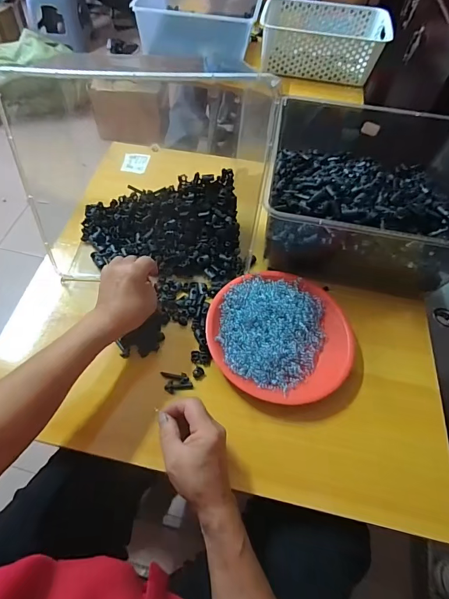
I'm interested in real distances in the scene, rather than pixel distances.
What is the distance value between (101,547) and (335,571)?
288 millimetres

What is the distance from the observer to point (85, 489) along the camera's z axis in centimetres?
46.4

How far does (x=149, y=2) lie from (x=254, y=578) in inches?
51.27

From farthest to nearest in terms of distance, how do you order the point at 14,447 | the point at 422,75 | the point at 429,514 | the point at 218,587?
the point at 422,75
the point at 429,514
the point at 218,587
the point at 14,447

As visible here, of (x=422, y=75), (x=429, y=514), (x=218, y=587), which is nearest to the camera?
(x=218, y=587)

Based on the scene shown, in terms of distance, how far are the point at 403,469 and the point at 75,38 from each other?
2.672 m

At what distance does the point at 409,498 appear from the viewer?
457 mm

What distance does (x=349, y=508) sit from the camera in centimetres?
44.5

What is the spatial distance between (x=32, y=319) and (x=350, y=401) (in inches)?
18.18

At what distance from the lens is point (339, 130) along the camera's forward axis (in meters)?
1.221

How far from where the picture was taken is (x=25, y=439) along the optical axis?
345 mm

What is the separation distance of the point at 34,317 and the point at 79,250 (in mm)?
134

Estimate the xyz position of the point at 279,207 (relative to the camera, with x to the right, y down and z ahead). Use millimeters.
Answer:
(79, -142, 562)

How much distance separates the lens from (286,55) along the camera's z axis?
93.6 cm

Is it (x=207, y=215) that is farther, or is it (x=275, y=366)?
(x=207, y=215)

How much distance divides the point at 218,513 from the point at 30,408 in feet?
0.689

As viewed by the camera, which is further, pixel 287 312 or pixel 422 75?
pixel 422 75

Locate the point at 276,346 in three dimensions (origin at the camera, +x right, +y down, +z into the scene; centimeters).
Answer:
(6.7, 6.1, 50.7)

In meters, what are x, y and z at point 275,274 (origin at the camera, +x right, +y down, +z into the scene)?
(0.073, -0.040, 0.563)

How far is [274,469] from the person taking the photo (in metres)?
0.452

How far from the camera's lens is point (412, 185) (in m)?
0.602

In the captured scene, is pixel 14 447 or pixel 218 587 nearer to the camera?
pixel 14 447

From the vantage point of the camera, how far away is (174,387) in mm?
479
